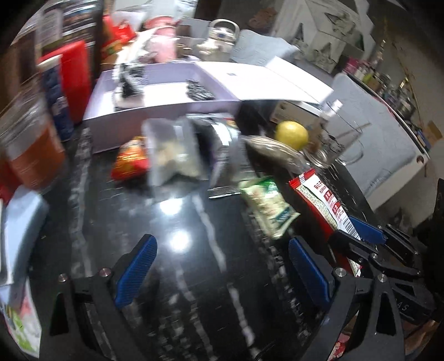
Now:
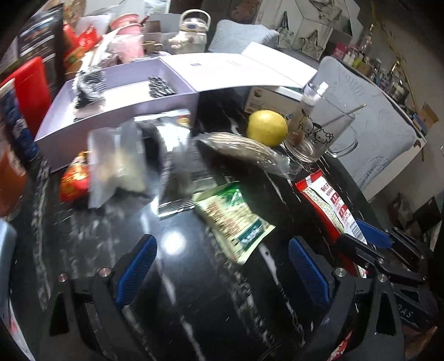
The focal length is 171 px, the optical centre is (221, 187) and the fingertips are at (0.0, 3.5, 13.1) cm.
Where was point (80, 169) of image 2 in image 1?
[138, 151]
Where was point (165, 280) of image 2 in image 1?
[215, 250]
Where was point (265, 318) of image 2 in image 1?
[294, 287]
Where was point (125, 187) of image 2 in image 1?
[183, 171]
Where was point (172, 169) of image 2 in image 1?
[227, 160]
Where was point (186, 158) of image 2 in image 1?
[237, 152]
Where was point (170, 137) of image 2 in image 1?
[223, 135]
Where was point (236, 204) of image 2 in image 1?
[271, 193]
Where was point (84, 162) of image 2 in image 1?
[142, 145]
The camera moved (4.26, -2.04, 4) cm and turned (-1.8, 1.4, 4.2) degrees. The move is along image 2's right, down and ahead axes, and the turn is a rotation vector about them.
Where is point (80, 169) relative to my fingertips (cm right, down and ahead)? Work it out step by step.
Same point in image 1: (138, 151)
Lens distortion: too large to triangulate
Estimated depth ≈ 12.7 cm
Right of the camera ≈ -14.1 cm
Down from the camera ≈ -1.8 cm
Offset = (right, down, depth) - fingertips = (-14.1, -1.8, 12.7) - (0.0, 3.5, 13.1) = (-14.1, -5.3, -0.4) cm
Is that point where the fingertips would close? no
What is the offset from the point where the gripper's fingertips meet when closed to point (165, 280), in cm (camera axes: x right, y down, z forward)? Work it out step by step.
Same point in image 1: (215, 250)
Lens distortion: too large to triangulate
Estimated depth ≈ 12.3 cm
Right of the camera ≈ -4.7 cm
Down from the camera ≈ 7.8 cm
Offset = (right, down, depth) - fingertips = (-4.7, 7.8, 12.3) - (0.0, 3.5, 13.1) = (-4.7, 4.3, -0.8) cm
Is that point where the fingertips would close? no
